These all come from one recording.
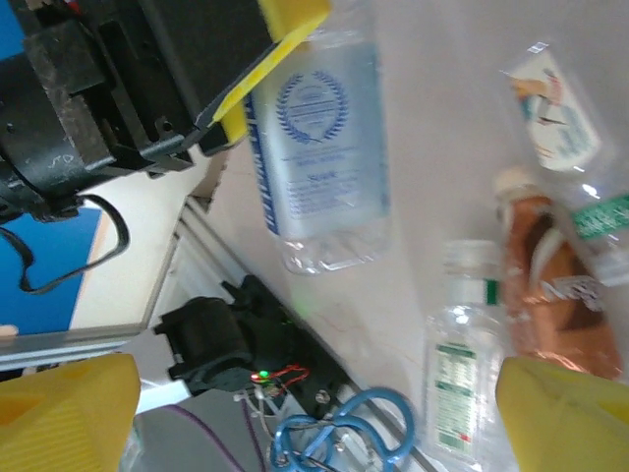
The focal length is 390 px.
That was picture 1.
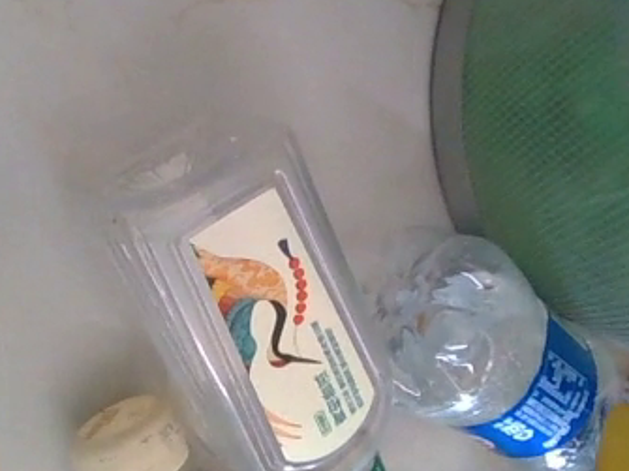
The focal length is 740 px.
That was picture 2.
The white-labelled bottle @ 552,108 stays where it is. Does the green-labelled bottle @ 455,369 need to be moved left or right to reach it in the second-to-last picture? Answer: right
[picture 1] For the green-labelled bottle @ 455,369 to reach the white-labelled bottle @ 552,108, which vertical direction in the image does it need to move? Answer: up
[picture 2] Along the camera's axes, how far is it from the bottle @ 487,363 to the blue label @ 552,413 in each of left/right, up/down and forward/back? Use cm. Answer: 2.9 cm right; 2.3 cm down; 2.3 cm forward
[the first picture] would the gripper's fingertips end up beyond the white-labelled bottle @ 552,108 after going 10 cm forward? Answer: no
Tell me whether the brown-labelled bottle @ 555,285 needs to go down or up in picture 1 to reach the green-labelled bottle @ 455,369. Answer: down
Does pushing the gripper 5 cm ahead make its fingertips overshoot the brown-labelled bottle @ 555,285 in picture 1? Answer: no
